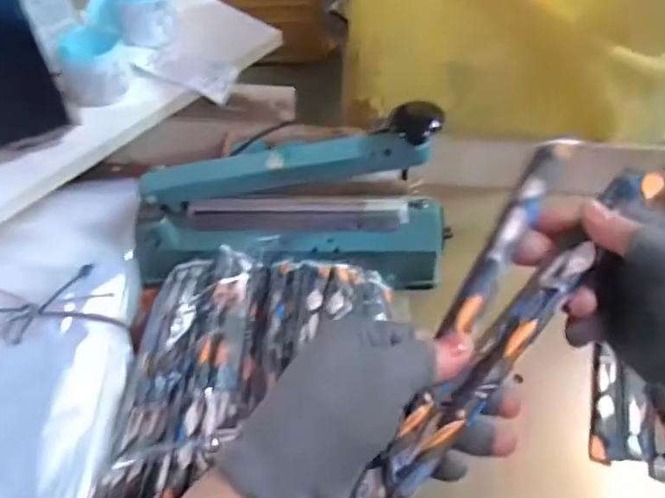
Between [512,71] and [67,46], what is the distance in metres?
0.440

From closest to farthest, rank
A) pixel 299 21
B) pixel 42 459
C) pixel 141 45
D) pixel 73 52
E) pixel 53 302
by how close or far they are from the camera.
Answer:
pixel 42 459, pixel 53 302, pixel 73 52, pixel 141 45, pixel 299 21

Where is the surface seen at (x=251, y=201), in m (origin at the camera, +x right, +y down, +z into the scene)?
(-0.078, -0.046, 0.552)

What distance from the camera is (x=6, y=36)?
500mm

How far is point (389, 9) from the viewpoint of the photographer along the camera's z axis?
0.612 metres

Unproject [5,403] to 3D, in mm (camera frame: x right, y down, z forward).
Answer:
(-267, 126, 460)

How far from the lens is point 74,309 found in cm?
51.3

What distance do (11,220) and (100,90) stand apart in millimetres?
157

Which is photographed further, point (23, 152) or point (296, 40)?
point (296, 40)

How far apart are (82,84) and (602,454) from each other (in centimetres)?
59.6

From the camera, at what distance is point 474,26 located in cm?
54.4

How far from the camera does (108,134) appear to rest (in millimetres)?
576

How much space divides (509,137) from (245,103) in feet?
0.966

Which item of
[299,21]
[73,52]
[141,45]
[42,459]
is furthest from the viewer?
[299,21]

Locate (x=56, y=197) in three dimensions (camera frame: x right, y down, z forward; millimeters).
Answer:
(-281, -52, 576)

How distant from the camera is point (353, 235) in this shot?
0.557 meters

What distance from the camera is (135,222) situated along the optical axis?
54.8 cm

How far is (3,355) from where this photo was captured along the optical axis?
483mm

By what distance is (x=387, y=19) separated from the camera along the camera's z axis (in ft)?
2.035

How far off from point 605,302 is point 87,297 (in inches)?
16.75

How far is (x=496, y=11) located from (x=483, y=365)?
365 millimetres

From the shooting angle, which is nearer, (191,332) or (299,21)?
(191,332)

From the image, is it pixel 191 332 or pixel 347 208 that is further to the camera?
pixel 347 208
